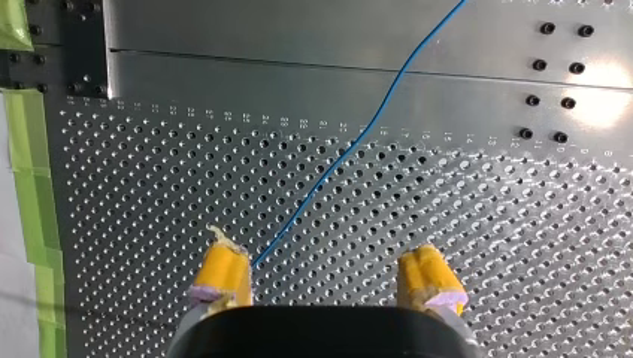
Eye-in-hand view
### the depth at the point at (182, 215)?
50.4 cm or so.

### Assess if the point at (69, 142) is at a larger distance from the camera than the point at (536, 188).
Yes.

### Estimate how far from the lens the point at (514, 340) is.
47.2 cm, roughly.

### distance camera the point at (218, 225)
About 49.9 cm.

### Range to the point at (109, 100)?
It's about 48.0 cm away.

### For this image, determine the depth of the point at (409, 158).
Looks like 43.7 cm.

